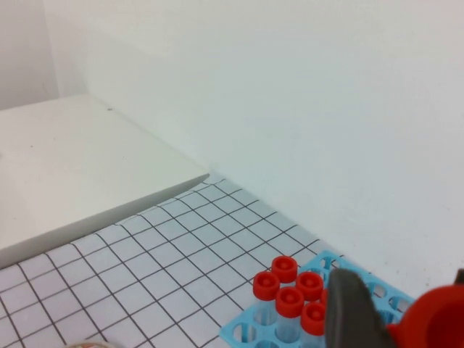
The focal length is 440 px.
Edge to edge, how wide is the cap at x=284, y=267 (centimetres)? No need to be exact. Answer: 3cm.
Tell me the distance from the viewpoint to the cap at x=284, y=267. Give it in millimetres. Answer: 495mm.
